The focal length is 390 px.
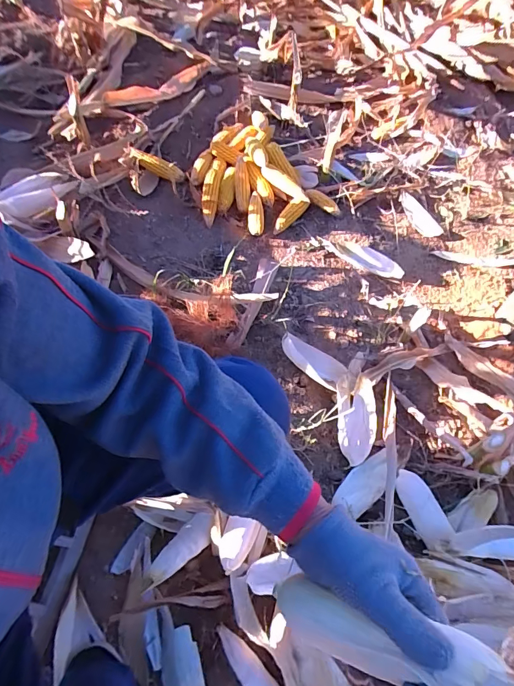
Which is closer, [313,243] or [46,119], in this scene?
[313,243]

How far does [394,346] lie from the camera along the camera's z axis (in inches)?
35.31

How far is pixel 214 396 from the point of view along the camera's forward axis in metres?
0.313

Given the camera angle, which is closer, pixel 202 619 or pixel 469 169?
pixel 202 619

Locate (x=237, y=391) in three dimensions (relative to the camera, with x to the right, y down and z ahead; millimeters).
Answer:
(-17, 42, 337)

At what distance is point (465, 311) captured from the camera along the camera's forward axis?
1014 mm

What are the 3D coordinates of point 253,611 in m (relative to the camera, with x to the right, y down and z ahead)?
(-0.005, 0.433, 0.623)

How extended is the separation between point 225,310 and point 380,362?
371 mm

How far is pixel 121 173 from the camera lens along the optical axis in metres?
1.163

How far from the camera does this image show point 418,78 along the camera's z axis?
1.349 metres

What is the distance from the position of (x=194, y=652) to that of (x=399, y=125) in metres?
1.564

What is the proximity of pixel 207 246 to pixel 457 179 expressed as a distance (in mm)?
814

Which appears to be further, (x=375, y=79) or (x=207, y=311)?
(x=375, y=79)

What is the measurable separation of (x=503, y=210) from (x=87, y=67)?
1.472 m

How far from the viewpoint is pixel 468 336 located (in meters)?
0.981

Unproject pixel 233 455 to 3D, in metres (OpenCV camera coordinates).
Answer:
(-0.019, 0.088, 0.302)

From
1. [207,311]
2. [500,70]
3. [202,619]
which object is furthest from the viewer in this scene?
[500,70]

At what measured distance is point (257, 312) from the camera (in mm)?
1000

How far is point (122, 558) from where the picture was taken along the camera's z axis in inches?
26.02

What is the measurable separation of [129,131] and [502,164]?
1.254 m

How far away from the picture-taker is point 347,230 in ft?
3.810

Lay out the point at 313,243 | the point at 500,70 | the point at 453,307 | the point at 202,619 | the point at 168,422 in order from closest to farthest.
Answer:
1. the point at 168,422
2. the point at 202,619
3. the point at 453,307
4. the point at 313,243
5. the point at 500,70

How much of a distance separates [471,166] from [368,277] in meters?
0.621
